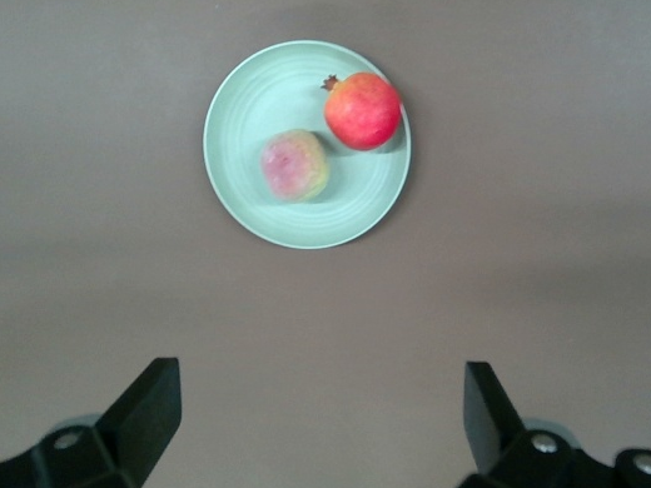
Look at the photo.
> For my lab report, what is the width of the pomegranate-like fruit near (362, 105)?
7.6 centimeters.
